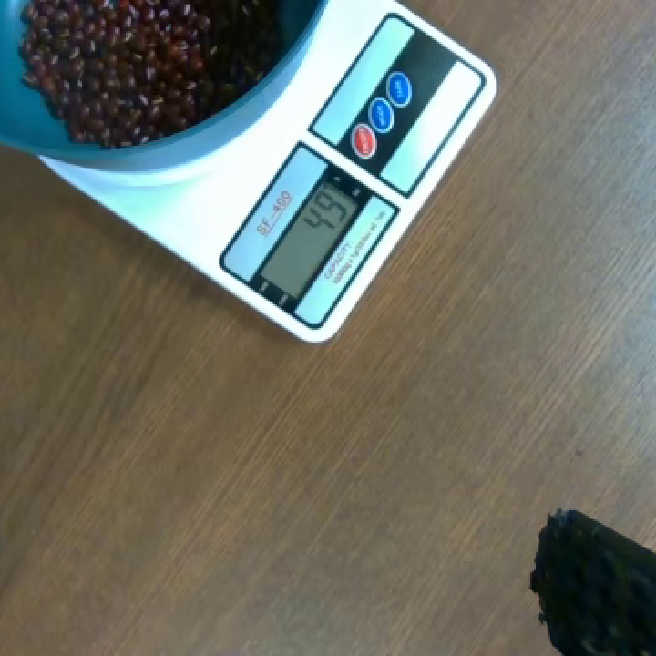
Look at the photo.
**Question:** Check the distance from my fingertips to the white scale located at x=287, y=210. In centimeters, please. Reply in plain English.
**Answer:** The white scale located at x=287, y=210 is located 19.6 centimeters from the end effector's fingertips.

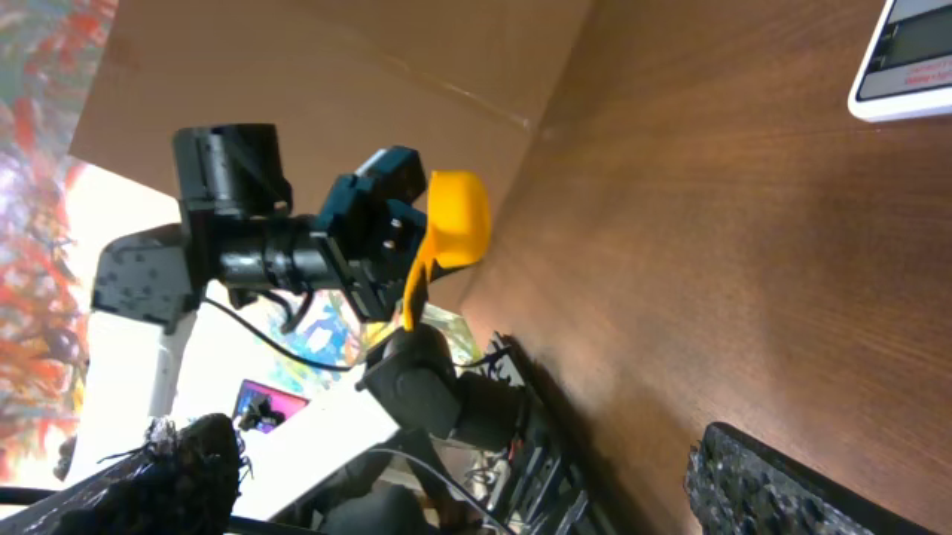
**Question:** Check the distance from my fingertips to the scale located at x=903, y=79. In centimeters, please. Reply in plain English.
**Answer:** The scale located at x=903, y=79 is located 26.2 centimeters from the end effector's fingertips.

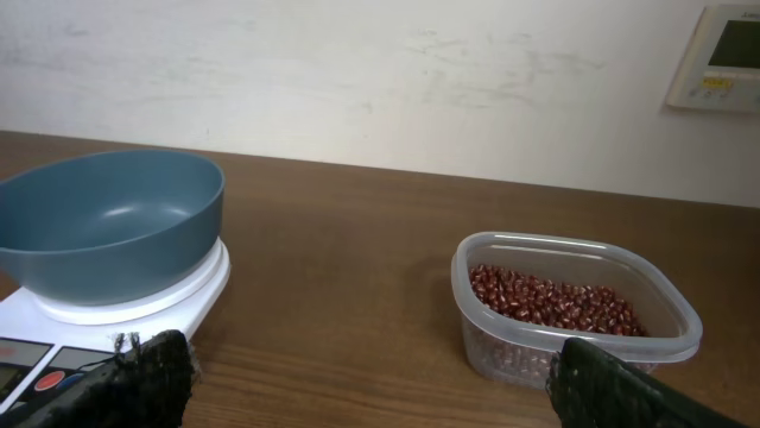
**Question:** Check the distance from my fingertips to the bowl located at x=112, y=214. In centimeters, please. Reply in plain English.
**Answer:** The bowl located at x=112, y=214 is located 37.0 centimeters from the end effector's fingertips.

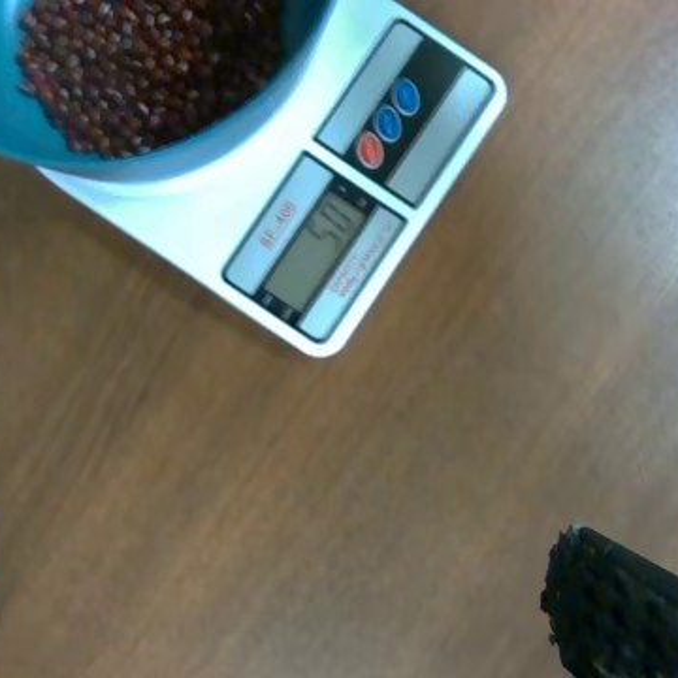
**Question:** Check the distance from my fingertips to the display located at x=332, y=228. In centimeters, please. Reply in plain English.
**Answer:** The display located at x=332, y=228 is located 19.7 centimeters from the end effector's fingertips.

